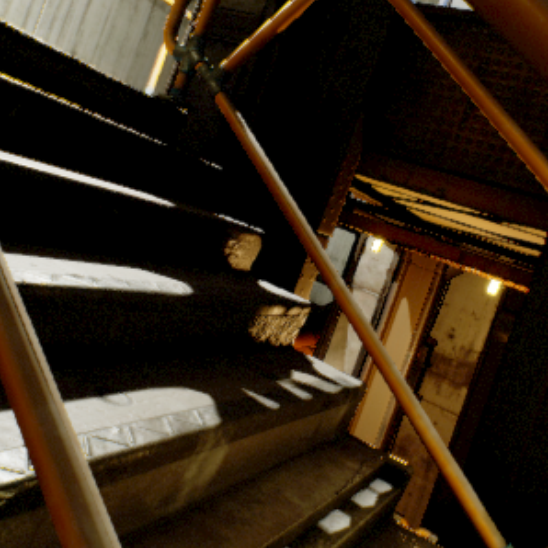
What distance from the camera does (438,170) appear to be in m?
3.56

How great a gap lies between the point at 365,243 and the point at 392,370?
193 inches

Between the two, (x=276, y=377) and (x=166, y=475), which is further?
(x=276, y=377)

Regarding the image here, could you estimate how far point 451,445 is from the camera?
8.99 meters

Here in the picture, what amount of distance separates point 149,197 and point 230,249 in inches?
23.1

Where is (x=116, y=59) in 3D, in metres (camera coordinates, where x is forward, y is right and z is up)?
(10.55, -2.82, 3.93)

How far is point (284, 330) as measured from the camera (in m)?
2.77

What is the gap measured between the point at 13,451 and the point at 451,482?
1.74 meters

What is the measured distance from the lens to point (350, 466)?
238cm

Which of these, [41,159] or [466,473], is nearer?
[41,159]

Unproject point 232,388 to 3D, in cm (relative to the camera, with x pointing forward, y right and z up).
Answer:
(201, -13, -37)

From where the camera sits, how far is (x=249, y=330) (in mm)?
2491

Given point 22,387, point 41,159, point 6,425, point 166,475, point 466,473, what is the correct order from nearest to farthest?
point 22,387 → point 6,425 → point 166,475 → point 41,159 → point 466,473

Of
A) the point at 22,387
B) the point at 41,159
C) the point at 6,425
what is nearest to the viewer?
the point at 22,387

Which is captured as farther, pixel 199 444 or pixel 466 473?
pixel 466 473

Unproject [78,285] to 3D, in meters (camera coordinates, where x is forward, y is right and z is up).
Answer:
(1.62, -0.51, -0.02)

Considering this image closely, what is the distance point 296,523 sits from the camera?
6.00ft

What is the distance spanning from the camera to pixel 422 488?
369 inches

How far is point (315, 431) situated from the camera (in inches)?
94.1

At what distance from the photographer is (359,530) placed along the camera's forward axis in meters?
2.11

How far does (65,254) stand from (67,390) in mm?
550

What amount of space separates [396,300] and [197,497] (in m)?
5.54

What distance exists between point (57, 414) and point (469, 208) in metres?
3.07
